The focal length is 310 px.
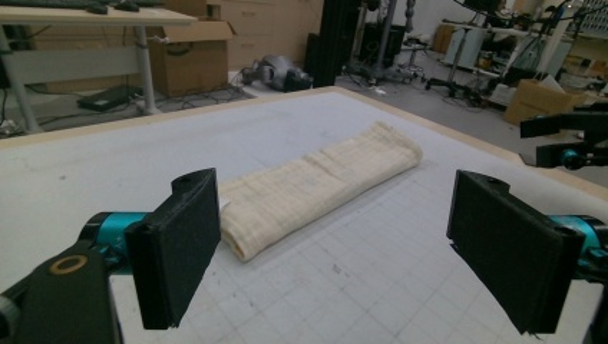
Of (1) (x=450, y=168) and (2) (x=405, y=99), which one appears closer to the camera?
(1) (x=450, y=168)

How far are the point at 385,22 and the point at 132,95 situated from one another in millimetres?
2875

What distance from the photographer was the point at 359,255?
0.874ft

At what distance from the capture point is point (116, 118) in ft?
6.335

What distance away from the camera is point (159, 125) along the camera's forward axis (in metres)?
0.436

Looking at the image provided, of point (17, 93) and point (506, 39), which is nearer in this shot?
point (17, 93)

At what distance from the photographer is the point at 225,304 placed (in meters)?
0.212

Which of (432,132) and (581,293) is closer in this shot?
(581,293)

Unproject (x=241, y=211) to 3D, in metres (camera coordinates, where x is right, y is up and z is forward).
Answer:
(-0.053, -0.035, 0.267)

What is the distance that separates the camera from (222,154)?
38.9 cm

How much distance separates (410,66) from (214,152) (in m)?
4.190

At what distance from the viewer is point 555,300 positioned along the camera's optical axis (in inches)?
2.52

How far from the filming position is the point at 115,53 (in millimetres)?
1698

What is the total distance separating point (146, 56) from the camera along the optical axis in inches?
68.87

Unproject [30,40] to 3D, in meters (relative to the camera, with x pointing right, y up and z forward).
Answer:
(-1.717, 0.821, 1.947)

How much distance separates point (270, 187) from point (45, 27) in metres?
2.495

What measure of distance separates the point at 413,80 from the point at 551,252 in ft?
13.880
